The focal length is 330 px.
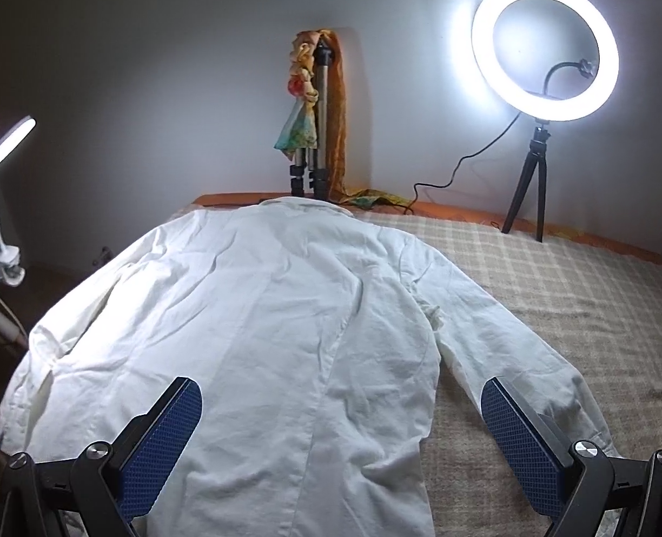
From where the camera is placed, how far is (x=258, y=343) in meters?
0.303

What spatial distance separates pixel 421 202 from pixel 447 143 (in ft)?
0.416

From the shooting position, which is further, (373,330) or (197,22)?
(197,22)

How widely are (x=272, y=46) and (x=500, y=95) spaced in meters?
0.421

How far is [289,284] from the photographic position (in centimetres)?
39.6

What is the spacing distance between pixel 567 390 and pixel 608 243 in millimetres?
515

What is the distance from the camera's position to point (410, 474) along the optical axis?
0.685 ft

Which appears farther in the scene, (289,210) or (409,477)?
(289,210)

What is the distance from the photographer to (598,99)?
343 millimetres

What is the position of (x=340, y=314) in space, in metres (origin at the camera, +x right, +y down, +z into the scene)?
(0.010, 0.048, 0.348)

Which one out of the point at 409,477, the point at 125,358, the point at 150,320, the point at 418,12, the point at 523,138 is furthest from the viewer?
the point at 523,138

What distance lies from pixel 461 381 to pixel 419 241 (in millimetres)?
256

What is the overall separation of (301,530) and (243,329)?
0.197m

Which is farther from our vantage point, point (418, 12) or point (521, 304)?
point (418, 12)

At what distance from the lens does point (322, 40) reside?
0.463 m

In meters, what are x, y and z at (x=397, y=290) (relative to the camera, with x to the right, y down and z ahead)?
(0.076, 0.025, 0.373)

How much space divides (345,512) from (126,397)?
20.0cm

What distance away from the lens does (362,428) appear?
0.797 ft

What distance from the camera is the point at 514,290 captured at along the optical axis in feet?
1.289

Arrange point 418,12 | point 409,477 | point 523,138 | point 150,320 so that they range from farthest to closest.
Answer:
point 523,138 → point 418,12 → point 150,320 → point 409,477

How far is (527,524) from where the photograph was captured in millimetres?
161

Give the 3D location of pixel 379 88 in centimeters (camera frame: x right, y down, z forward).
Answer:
(8.5, -32.4, 53.0)

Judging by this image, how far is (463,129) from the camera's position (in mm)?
534
